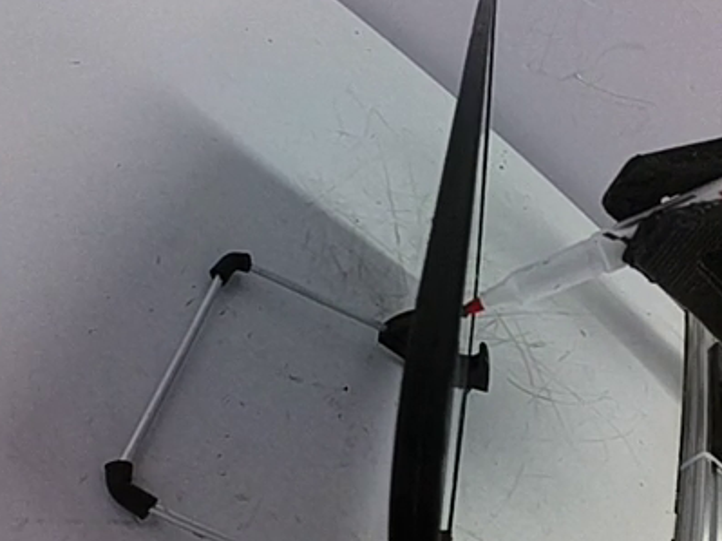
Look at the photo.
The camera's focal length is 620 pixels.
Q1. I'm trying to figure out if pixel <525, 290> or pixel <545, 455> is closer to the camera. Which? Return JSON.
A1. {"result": "pixel <525, 290>"}

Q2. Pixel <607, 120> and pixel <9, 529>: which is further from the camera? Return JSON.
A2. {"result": "pixel <607, 120>"}

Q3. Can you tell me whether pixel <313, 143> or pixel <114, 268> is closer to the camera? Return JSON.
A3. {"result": "pixel <114, 268>"}

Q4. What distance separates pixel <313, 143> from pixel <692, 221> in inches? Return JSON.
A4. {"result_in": 15.0}

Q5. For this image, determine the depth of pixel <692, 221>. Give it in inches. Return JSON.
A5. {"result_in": 4.5}

